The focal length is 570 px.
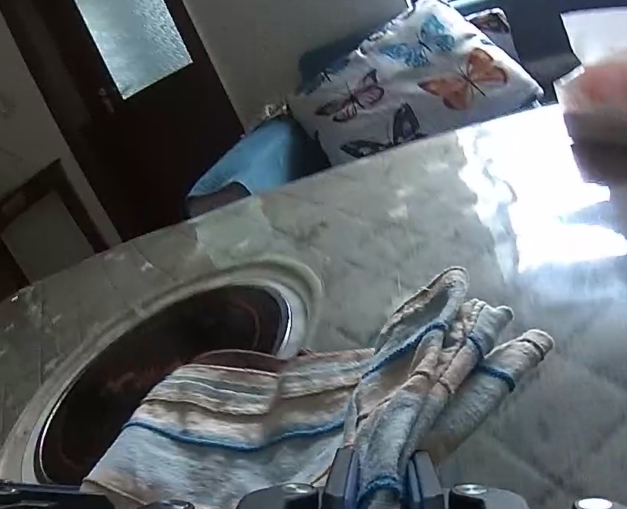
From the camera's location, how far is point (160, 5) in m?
2.423

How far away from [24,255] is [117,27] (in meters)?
1.324

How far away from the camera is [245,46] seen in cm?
211.2

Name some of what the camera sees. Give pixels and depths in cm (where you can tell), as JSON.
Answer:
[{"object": "dark door", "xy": [111, 24], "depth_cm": 254.2}, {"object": "garment", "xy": [258, 417]}]

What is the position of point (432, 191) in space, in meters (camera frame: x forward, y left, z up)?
(0.495, -0.104, 0.057)

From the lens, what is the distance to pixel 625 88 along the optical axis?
15.43 inches

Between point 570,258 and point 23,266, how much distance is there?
3.211 meters

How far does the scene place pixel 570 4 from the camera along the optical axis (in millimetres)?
1583

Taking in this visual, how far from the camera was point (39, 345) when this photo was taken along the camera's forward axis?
62.0 cm

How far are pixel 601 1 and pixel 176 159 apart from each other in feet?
6.280

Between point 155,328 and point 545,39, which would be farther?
point 545,39

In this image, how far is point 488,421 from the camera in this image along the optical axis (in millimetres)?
239

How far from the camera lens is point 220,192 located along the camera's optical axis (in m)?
1.461

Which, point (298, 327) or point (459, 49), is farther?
point (459, 49)

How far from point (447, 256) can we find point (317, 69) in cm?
168.2

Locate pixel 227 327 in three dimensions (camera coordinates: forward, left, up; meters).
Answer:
(0.447, 0.069, -0.056)

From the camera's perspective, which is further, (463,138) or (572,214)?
(463,138)

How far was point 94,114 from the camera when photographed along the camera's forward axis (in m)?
2.661
